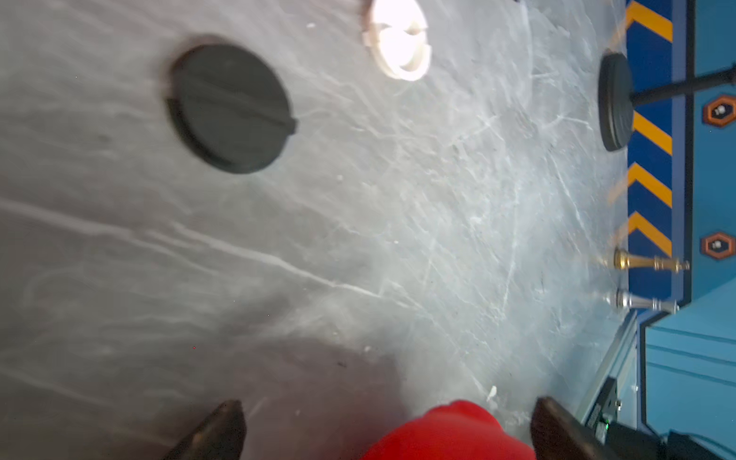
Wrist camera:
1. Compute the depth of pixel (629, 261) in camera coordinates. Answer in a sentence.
In camera coordinates, pixel (629, 261) has a depth of 0.434 metres.
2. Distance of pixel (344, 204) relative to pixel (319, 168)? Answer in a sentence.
Measured in 3D, the distance from pixel (319, 168) to pixel (344, 204) is 0.017 metres.
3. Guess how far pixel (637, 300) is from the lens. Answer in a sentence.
Pixel (637, 300) has a depth from the camera of 0.448 metres.
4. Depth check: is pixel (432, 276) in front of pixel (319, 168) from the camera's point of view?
No
